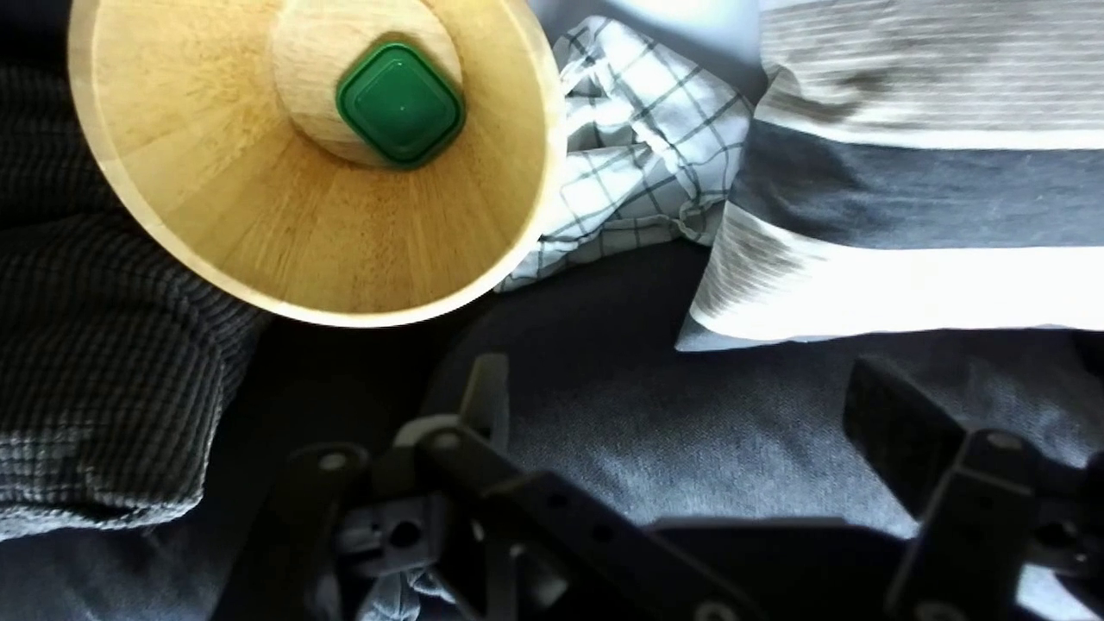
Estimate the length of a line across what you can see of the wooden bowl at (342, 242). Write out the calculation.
True size ≈ 30.4 cm
Edge pixels: (99, 163), (561, 163)
Size in pixels = 561 − 99 = 462 px
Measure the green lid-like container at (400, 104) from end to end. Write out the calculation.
True size ≈ 8.9 cm
Edge pixels: (366, 141), (436, 70)
Size in pixels = √((436 − 366)² + (141 − 70)²) = 100 px
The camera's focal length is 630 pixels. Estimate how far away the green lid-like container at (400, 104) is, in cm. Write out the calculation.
Distance = focal length × true size / size in pixels = 630 × 8.9 / 100 = 56.1 cm
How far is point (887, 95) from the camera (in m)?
0.378
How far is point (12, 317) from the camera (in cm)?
53.3
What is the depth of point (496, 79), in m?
0.481
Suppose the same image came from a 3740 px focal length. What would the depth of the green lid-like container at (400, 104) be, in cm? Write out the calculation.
Distance = focal length × true size / size in pixels = 3740 × 8.9 / 100 = 332.9 cm
